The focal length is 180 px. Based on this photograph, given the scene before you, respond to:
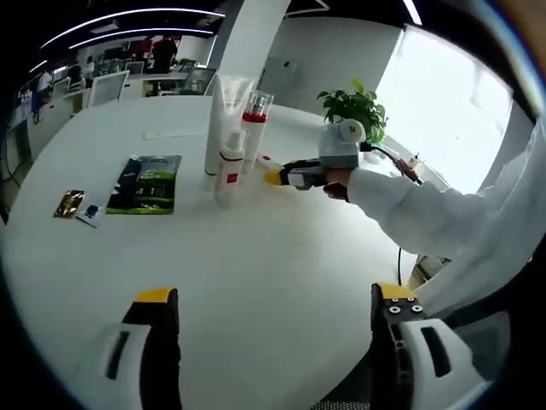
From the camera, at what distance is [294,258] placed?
0.24 m

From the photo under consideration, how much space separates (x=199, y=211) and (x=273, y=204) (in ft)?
0.41

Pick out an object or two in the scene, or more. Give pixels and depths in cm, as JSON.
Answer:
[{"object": "white table", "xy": [256, 282], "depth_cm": 19.6}, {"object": "standing group", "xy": [230, 167], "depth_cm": 22.9}]

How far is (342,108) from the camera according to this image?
768mm

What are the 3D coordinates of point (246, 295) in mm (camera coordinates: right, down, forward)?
(-33, 100, 179)

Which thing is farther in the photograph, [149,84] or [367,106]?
[149,84]

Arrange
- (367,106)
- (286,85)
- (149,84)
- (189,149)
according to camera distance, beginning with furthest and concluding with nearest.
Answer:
(286,85) > (149,84) > (367,106) > (189,149)

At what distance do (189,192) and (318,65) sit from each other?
303.2cm

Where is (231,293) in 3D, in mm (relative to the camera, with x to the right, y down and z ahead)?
(-49, 97, 176)

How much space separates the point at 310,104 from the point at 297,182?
2754 mm

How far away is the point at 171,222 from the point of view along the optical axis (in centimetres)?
21.5

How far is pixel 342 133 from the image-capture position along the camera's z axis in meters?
0.23

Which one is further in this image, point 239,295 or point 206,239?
point 206,239

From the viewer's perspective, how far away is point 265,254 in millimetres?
230

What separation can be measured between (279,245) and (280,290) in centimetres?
6.9

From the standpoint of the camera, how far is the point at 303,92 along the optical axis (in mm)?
2536

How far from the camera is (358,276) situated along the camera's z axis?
0.25m

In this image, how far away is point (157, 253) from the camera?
17.6 centimetres
